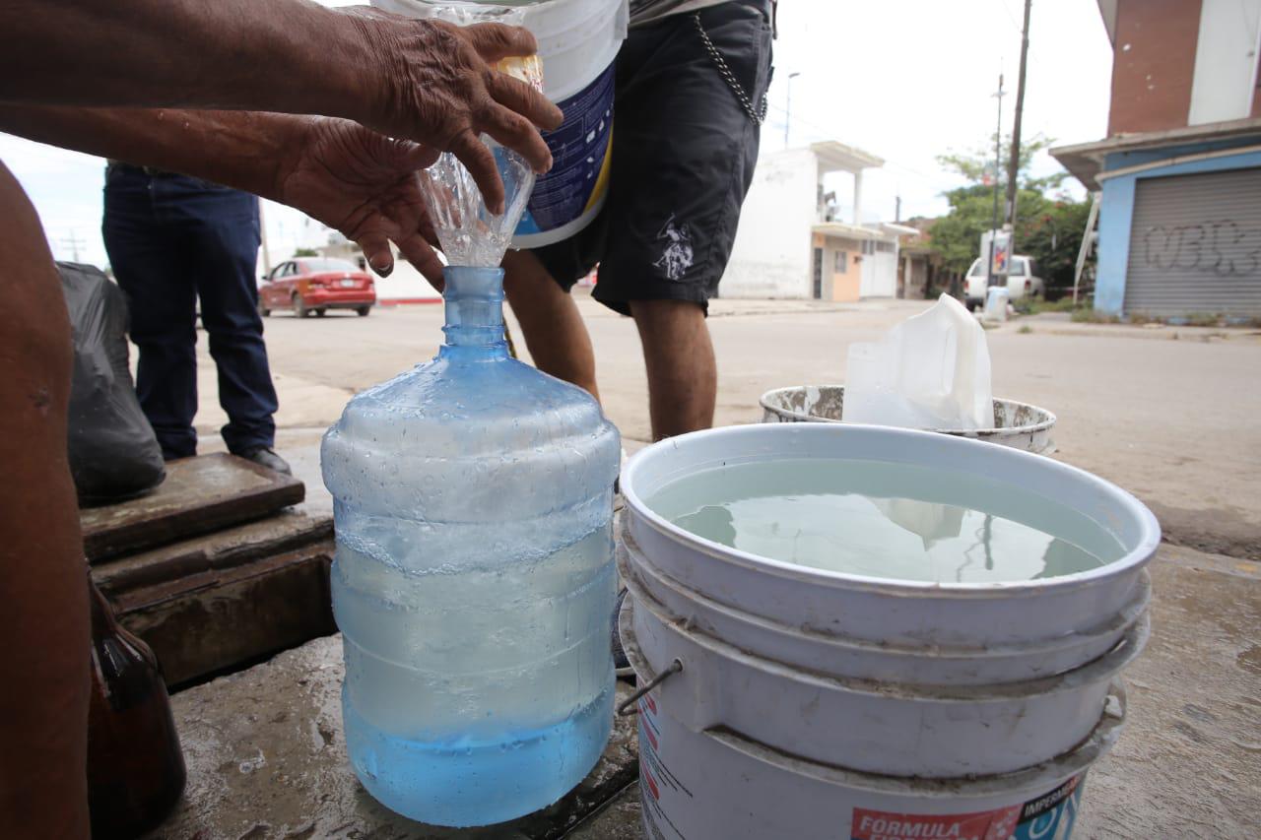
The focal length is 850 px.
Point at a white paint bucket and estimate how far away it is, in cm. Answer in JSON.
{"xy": [882, 628], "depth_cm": 47.2}
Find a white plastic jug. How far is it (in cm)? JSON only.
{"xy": [923, 373], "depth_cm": 97.9}
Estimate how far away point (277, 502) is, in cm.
126.2
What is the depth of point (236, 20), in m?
0.511
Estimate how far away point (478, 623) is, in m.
0.778
